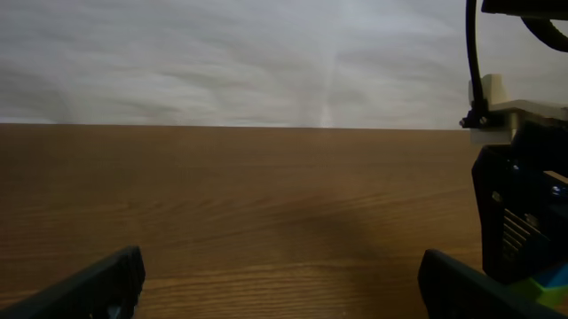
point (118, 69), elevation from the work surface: 4.4 inches.
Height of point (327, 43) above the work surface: 7.4 inches.
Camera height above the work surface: 10.2 inches.
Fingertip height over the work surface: 7.2 inches.
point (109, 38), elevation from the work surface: 6.6 inches.
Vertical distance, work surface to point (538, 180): 7.4 inches.
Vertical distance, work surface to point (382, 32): 8.7 inches.
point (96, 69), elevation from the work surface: 4.4 inches.
